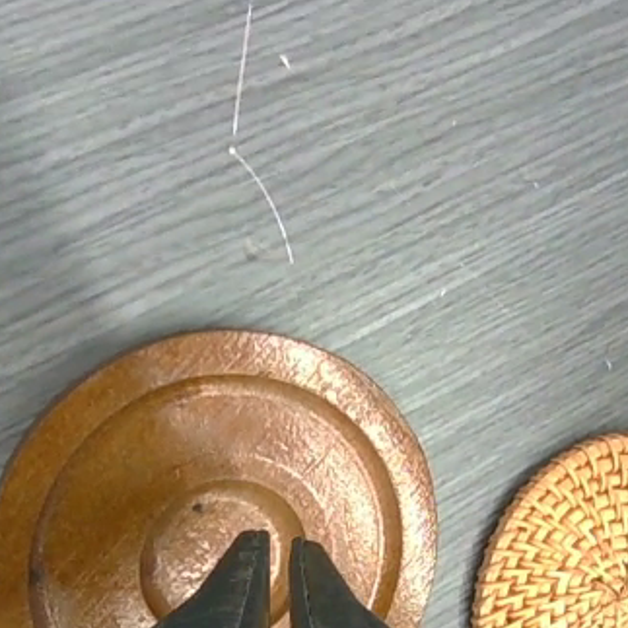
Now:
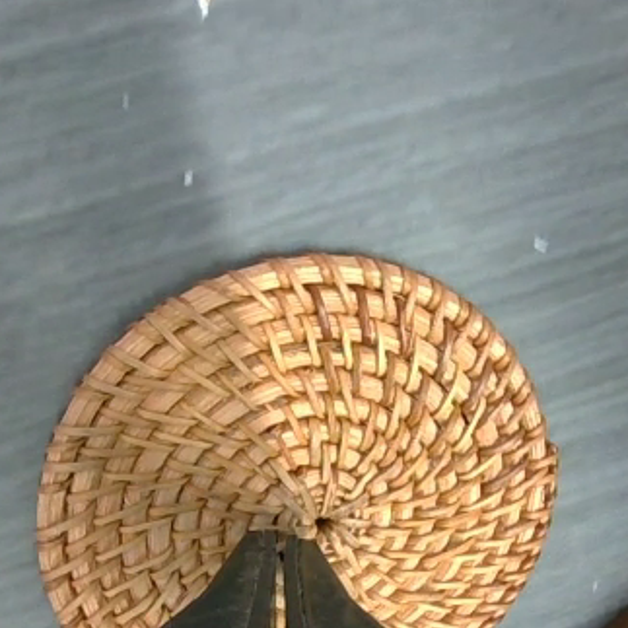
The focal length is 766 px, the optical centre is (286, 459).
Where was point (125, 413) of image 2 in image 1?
out of view
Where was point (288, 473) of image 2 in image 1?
out of view
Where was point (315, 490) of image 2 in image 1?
out of view
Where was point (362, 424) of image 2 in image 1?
out of view
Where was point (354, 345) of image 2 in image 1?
out of view
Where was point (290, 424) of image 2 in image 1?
out of view
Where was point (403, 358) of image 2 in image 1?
out of view
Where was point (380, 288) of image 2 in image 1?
out of view
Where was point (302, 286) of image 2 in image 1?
out of view
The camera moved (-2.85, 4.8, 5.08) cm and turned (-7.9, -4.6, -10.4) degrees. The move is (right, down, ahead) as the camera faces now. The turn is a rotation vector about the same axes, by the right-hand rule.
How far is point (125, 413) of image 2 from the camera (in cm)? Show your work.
Match in image 1: out of view, so can't triangulate
Estimated depth ≈ 13.6 cm
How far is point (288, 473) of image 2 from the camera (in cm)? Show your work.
Match in image 1: out of view, so can't triangulate
Estimated depth ≈ 14.5 cm
